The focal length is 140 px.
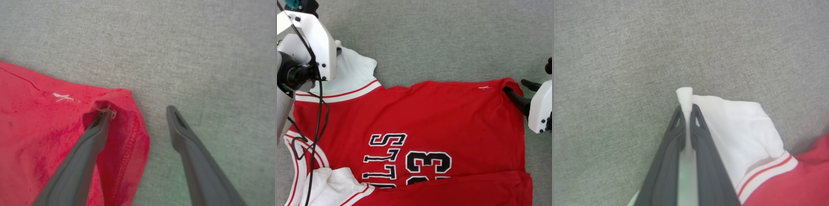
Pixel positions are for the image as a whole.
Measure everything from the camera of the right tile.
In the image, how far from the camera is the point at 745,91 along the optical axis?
13.8cm

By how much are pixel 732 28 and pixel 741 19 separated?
0.015 m

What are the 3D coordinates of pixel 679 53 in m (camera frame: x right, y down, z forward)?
(-0.011, -0.047, 0.131)

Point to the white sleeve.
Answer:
(740,128)

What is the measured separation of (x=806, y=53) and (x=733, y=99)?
104 mm

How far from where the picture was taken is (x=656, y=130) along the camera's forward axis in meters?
0.126

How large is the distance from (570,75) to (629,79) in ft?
0.164

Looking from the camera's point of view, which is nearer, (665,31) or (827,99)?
(665,31)

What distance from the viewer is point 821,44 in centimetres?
15.4

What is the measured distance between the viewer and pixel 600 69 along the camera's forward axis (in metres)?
0.122

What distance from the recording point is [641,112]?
12.5cm

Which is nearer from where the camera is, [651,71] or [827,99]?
[651,71]

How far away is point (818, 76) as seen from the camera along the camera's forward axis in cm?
15.2

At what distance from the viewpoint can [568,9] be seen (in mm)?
122

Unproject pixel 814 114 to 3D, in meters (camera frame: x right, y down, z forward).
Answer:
(0.137, 0.013, 0.150)

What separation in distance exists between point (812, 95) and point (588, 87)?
22.5 centimetres

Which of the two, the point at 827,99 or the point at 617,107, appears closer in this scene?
the point at 617,107

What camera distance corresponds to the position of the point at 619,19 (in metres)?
0.127
